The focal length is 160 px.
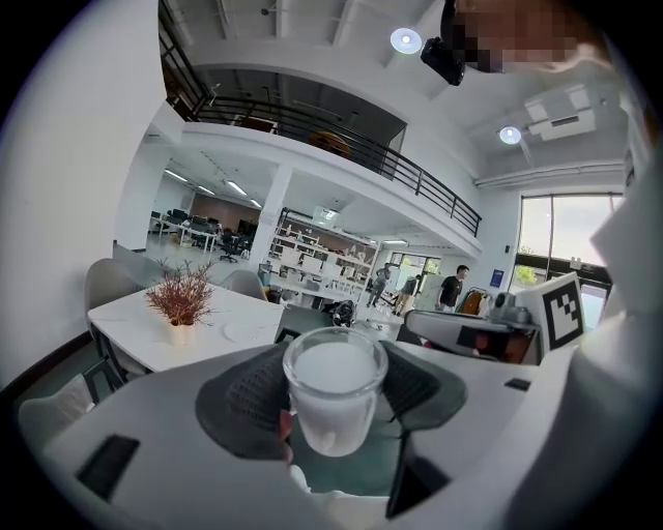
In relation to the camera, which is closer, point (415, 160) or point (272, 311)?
point (272, 311)

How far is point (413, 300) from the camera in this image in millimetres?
5353

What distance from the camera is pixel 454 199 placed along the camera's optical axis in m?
3.373

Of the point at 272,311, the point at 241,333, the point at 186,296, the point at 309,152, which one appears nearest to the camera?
the point at 186,296

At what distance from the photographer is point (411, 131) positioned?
9.820ft

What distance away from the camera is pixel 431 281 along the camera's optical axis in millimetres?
4690

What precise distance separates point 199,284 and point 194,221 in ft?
20.853

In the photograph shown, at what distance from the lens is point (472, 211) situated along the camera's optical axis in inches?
139.26

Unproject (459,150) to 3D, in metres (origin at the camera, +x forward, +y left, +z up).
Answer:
(3.088, -3.618, 3.233)

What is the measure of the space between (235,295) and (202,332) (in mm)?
418

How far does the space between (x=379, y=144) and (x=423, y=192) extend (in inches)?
58.32

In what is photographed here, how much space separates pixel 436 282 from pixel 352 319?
3454 mm

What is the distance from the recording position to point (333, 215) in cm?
282.3

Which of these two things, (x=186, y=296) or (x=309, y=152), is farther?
(x=309, y=152)

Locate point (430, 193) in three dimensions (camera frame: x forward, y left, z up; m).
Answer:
(3.195, -2.370, 1.718)

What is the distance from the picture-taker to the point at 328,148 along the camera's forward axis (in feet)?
9.068

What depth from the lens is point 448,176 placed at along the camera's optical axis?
10.927ft

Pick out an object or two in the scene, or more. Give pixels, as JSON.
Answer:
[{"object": "cup", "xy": [335, 399]}]
